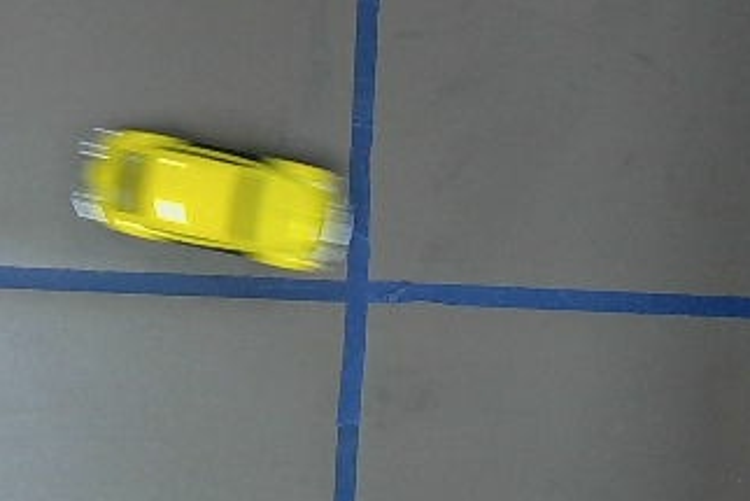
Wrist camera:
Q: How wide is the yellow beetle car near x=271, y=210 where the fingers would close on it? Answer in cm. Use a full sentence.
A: The true width of the yellow beetle car near x=271, y=210 is 4.3 cm.
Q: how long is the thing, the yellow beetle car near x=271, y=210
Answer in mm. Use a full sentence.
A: The overall length of the yellow beetle car near x=271, y=210 works out to 126 mm.
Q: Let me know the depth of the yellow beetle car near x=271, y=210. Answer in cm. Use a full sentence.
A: The camera is separated from the yellow beetle car near x=271, y=210 by 48.0 cm.
